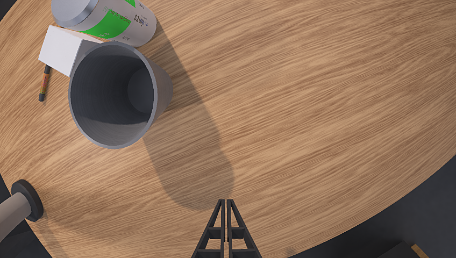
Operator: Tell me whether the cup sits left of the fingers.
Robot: Yep.
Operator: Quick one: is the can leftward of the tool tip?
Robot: Yep.
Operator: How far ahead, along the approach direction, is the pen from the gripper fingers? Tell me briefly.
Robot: 15.8 centimetres ahead.
